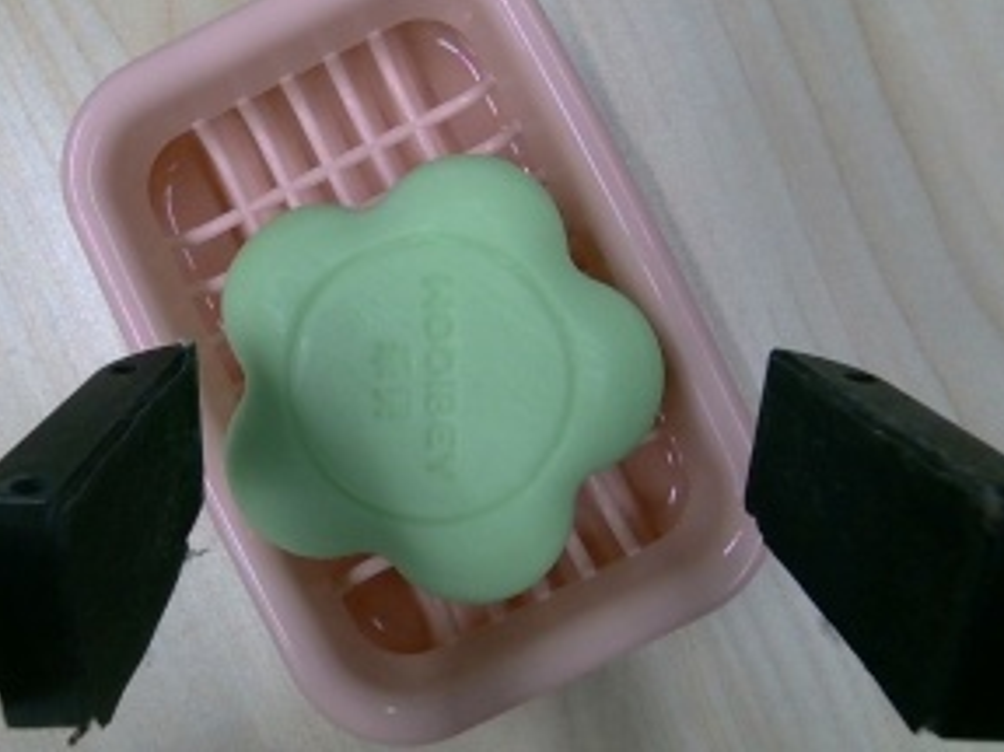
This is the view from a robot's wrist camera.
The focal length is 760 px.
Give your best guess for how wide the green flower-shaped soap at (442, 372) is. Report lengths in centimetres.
6
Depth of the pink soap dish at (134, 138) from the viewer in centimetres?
13
